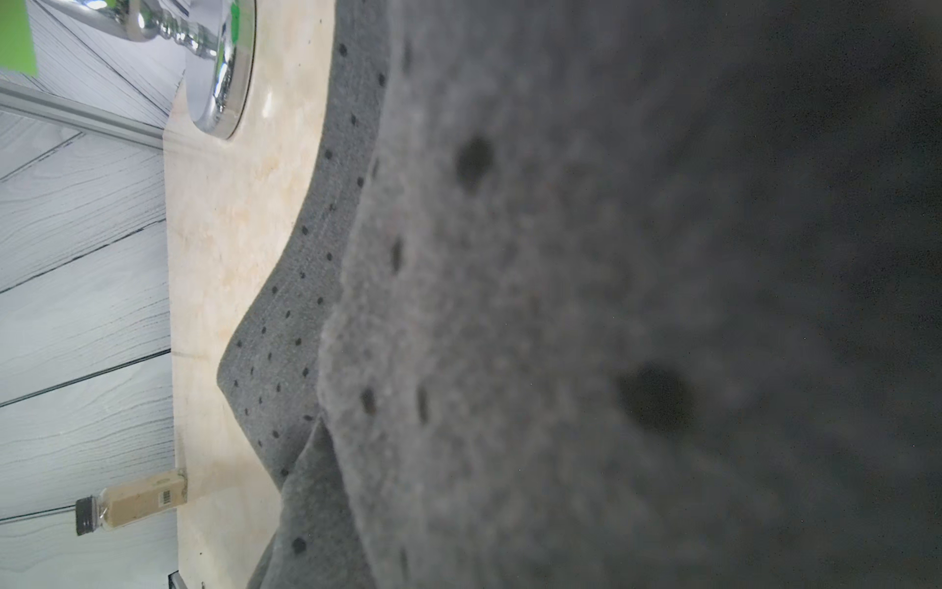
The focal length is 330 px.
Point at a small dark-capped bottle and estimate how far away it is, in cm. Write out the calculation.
Location: (133, 504)
Endpoints: (125, 484), (135, 521)
Size in pixels = √((135 - 125)² + (521 - 484)²) = 38 px
Real size ≈ 4.7 cm
Distance from the camera = focal length × real size / size in pixels = 330 × 4.7 / 38 = 40.8 cm
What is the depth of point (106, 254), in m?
0.524
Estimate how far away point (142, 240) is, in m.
0.554
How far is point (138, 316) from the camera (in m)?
0.544
